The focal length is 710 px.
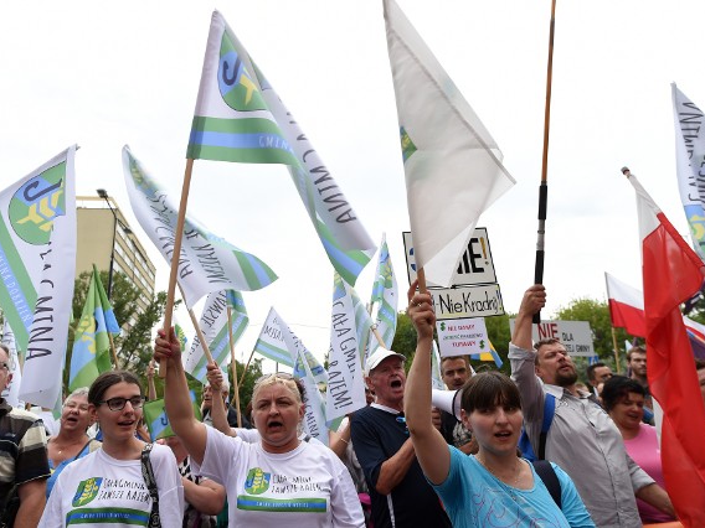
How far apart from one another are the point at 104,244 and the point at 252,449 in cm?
6209

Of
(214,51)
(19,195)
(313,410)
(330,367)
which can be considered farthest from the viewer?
(313,410)

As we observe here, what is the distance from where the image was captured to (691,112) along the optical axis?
692 centimetres

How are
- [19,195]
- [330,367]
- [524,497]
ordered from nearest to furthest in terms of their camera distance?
[524,497] → [19,195] → [330,367]

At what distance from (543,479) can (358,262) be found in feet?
5.03

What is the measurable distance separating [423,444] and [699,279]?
7.94 ft

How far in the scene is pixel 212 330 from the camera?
7853 millimetres

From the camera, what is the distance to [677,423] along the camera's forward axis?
3.80 meters

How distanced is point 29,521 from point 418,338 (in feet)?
7.16

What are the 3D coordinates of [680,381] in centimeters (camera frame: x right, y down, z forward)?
(178, 64, 388)

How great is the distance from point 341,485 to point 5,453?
5.46 feet

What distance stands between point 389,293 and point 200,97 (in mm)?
5327

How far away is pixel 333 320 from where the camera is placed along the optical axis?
7169mm

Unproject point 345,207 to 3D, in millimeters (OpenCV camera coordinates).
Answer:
(-38, -311, 3893)

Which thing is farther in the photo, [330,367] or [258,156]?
[330,367]

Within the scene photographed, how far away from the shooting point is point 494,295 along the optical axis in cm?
855

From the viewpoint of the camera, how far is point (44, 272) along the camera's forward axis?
4688 millimetres

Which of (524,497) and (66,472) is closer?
(524,497)

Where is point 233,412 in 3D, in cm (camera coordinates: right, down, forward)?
(-146, 183, 869)

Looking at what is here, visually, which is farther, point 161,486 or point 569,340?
point 569,340

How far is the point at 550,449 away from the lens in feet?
13.0

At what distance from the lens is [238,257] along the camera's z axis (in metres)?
4.72

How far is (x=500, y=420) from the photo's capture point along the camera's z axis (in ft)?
9.30
